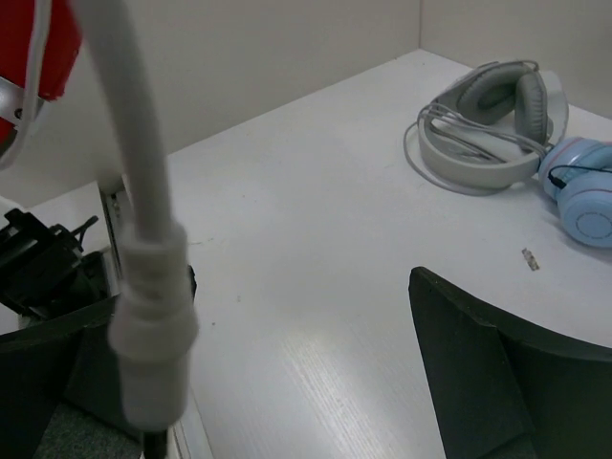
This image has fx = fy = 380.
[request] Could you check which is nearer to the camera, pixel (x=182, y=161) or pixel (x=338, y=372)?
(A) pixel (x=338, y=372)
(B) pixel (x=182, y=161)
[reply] A
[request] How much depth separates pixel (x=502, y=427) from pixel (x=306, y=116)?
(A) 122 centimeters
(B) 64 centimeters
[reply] B
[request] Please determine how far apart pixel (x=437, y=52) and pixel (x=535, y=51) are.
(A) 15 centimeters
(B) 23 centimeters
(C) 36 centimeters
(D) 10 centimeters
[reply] B
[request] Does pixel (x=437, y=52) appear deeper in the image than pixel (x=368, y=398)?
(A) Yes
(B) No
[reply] A
